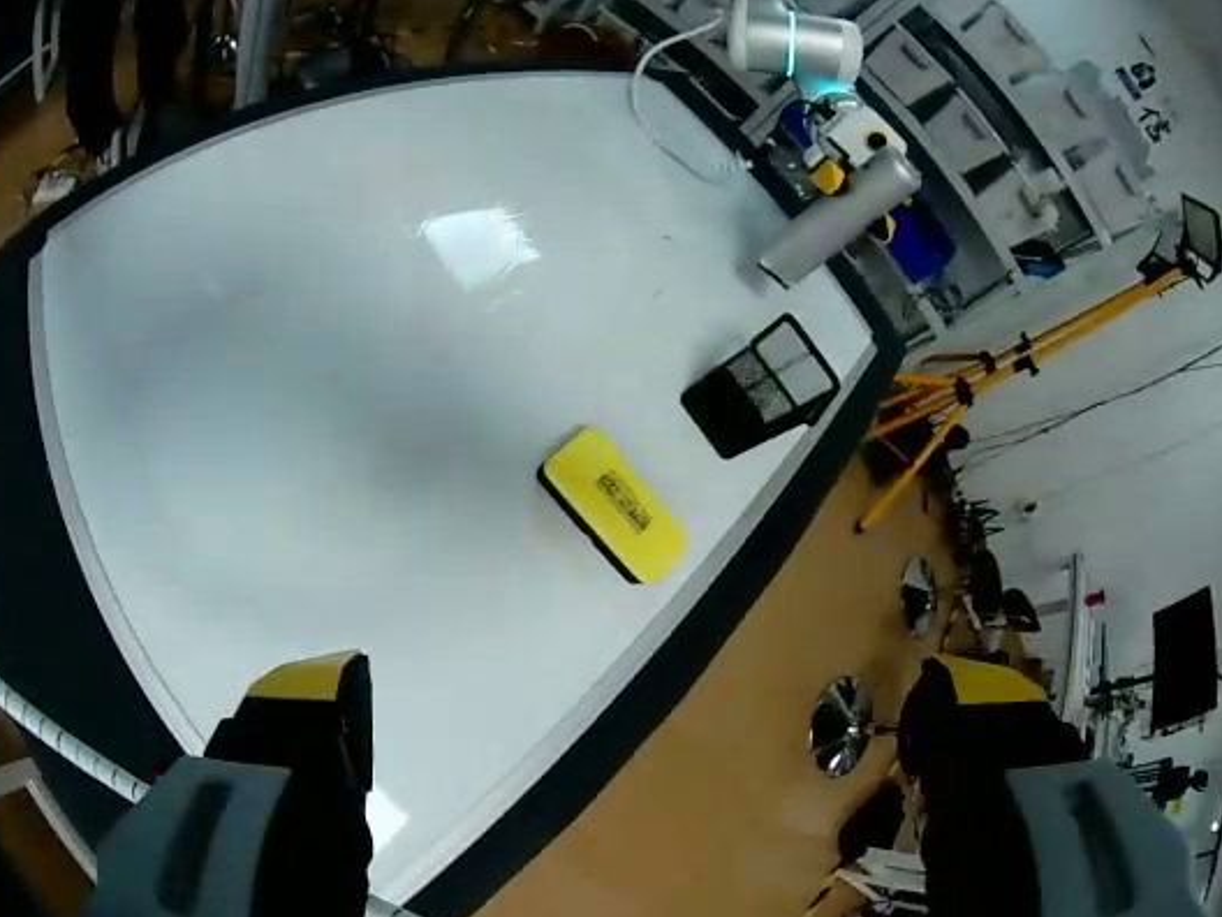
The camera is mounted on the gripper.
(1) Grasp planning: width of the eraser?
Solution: Approx. 5.3 cm.
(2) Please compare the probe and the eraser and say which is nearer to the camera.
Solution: The eraser.
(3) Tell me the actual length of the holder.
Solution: Approx. 12.3 cm.
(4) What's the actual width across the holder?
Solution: Approx. 7.1 cm.
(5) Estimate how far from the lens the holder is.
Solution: Approx. 35.9 cm.
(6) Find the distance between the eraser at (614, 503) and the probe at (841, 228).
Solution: Approx. 32.5 cm.
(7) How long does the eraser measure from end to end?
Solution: Approx. 11.5 cm.
